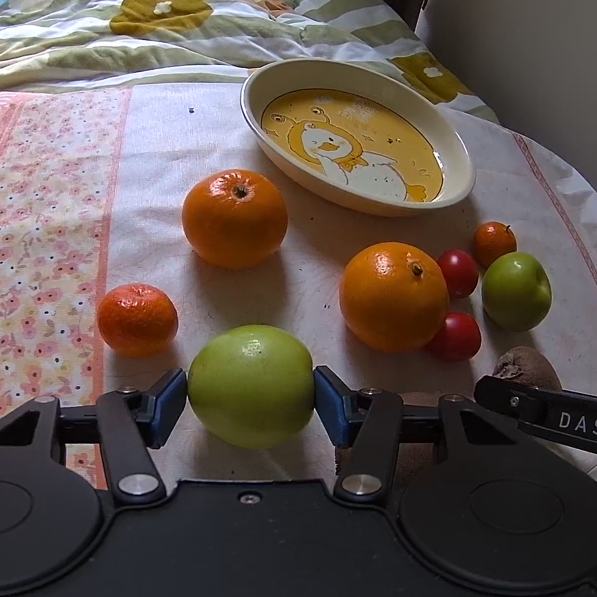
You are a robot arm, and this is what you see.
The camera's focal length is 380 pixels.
Q1. After a left-right flip of the image, is the smaller orange fruit at pixel (136, 316) to the left or right of the green apple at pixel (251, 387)? Return JSON.
A1. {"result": "right"}

Q2. Which of the green apple or the smaller orange fruit at pixel (136, 316) does not have the other one to its right, from the camera's view? Return JSON.
A2. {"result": "the green apple"}

